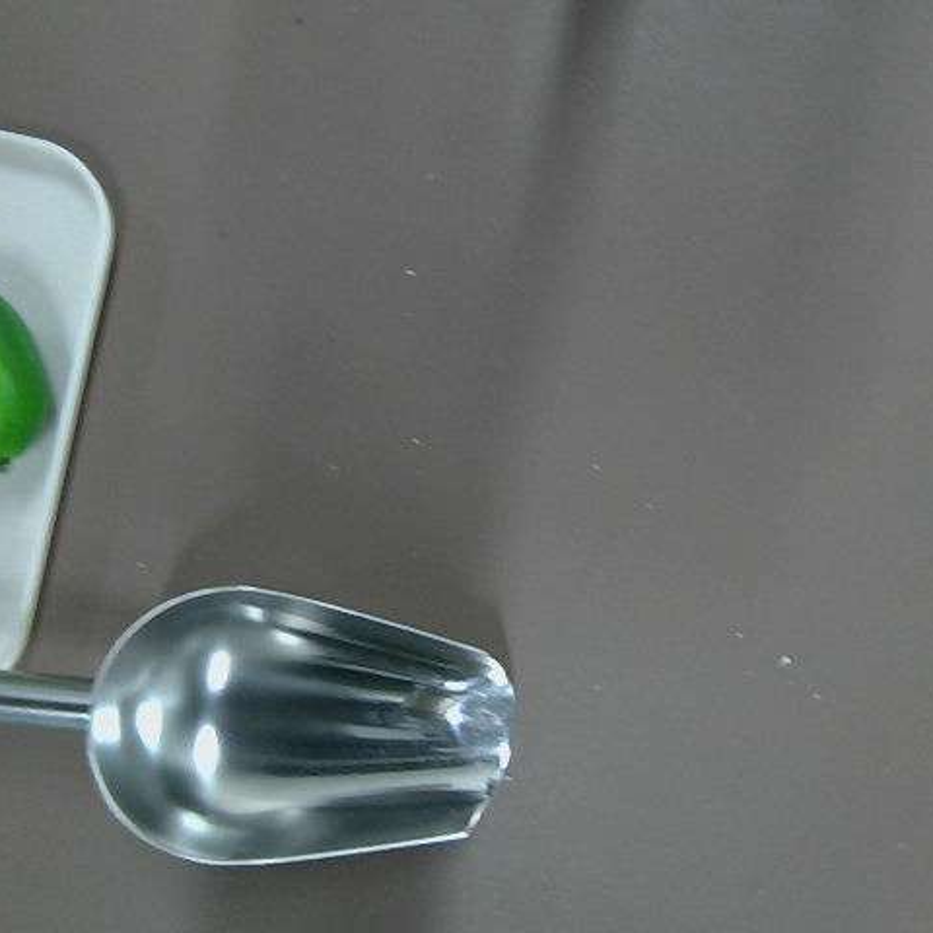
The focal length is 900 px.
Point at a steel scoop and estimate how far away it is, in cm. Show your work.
Position in the image: (269, 727)
Edge pixels: (185, 595), (185, 858)
Apparent span = 858 − 595 = 263 px
Actual span ≈ 9.3 cm
Depth = focal length × actual span ÷ apparent span = 900 × 9.3 ÷ 263 = 31.8 cm
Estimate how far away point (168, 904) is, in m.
0.357
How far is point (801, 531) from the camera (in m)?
0.337
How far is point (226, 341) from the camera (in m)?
0.352
